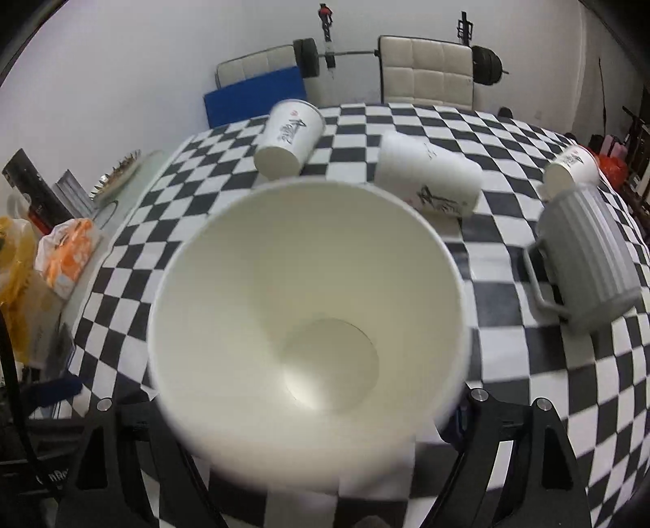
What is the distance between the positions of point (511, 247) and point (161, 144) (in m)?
0.981

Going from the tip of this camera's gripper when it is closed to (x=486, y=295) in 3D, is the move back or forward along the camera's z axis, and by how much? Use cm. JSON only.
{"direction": "forward", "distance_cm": 3.5}

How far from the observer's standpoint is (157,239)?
263 millimetres

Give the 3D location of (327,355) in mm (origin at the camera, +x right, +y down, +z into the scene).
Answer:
(2, 48, 145)

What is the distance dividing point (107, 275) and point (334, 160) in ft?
1.121

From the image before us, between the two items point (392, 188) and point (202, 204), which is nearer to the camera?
point (392, 188)

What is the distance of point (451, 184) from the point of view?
0.169 m

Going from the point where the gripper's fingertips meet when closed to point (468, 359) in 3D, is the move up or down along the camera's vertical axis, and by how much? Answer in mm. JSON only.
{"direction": "down", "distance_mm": 20}

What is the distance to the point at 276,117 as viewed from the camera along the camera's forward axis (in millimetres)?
248

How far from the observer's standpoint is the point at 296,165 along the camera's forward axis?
0.247m

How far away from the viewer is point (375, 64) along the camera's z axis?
1.398 m

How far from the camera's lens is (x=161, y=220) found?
11.17 inches

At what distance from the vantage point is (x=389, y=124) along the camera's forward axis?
324mm

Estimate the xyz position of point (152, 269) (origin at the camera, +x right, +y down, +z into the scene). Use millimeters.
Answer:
(-193, -7, 236)

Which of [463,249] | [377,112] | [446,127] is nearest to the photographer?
[463,249]

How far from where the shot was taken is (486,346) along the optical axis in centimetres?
14.4

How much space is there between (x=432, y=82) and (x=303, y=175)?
93.8 cm

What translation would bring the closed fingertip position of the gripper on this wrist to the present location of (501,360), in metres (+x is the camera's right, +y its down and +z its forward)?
(0.124, 0.023, 0.007)

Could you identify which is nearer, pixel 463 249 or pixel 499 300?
pixel 499 300

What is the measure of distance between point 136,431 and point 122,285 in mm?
254

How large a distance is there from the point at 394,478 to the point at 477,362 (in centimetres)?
9.4

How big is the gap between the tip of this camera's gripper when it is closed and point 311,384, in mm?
30

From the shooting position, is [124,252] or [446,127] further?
[446,127]

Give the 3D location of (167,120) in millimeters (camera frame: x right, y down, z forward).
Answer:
(-569, -569, 656)

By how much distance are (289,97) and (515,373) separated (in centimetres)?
115.9

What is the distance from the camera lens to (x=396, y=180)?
179 millimetres

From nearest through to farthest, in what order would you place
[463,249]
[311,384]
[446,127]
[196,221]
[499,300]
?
[311,384], [499,300], [463,249], [196,221], [446,127]
